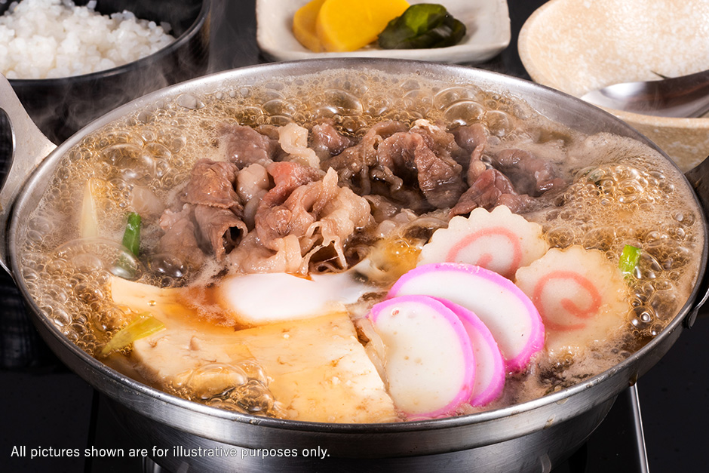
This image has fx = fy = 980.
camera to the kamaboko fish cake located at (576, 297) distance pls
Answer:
Approximately 28.9 centimetres.
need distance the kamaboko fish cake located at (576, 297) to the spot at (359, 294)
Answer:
Approximately 6.5 centimetres.
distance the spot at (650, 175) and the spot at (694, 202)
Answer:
Approximately 2.4 centimetres.
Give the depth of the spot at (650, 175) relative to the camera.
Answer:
Approximately 32.0 centimetres.
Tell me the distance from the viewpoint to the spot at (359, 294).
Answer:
Approximately 29.7 centimetres.
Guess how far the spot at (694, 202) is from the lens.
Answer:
Approximately 29.9 centimetres.
